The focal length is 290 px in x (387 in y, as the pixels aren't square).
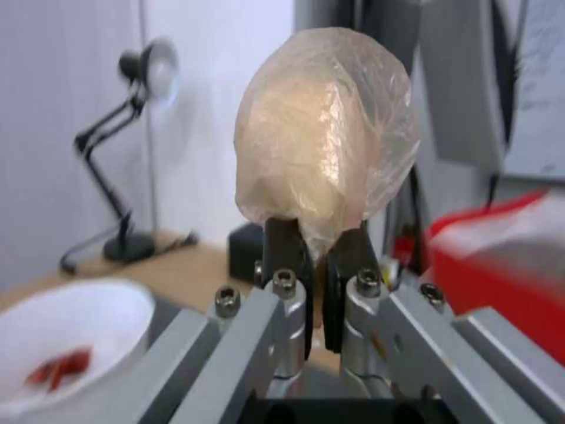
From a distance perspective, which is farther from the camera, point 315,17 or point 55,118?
point 55,118

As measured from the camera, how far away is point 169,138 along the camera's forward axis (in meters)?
0.923

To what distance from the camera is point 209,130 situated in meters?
0.851

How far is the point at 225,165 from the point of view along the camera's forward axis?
33.18 inches

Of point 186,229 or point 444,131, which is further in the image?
point 444,131

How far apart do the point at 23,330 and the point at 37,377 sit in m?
0.059

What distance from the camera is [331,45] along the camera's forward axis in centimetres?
13.6

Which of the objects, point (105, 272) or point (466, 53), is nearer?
point (105, 272)

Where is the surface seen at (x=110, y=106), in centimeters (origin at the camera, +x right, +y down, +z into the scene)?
(-60.0, -27.1, 98.4)

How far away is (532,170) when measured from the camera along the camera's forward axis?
1983 millimetres

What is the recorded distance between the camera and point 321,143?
0.385ft

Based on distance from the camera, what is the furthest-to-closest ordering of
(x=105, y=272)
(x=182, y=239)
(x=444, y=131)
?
(x=444, y=131) → (x=182, y=239) → (x=105, y=272)

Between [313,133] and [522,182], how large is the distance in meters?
2.658

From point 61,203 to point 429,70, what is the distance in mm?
1787

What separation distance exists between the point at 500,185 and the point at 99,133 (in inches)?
101.05

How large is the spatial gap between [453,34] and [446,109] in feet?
0.939

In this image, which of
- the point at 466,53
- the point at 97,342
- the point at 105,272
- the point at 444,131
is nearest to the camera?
the point at 97,342

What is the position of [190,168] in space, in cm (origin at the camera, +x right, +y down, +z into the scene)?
(-29.6, -9.9, 90.5)

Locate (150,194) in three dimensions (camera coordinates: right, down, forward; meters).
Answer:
(-0.456, -0.042, 0.977)

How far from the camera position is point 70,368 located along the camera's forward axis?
0.447m

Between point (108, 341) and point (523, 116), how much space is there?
258.7 cm

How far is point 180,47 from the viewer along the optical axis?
84.2 cm

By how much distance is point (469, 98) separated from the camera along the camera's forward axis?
1351 millimetres
